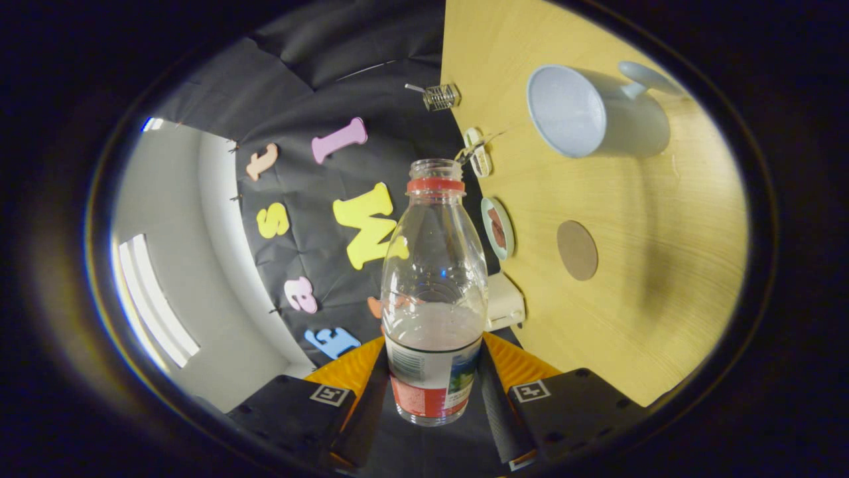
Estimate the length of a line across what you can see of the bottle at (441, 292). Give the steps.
Physical span ≈ 5.4 cm
Endpoints: (381, 292), (487, 292)
Span in the image = 487 − 381 = 106 px
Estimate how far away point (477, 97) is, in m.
0.43
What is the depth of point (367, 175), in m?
0.85
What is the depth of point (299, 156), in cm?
86.6
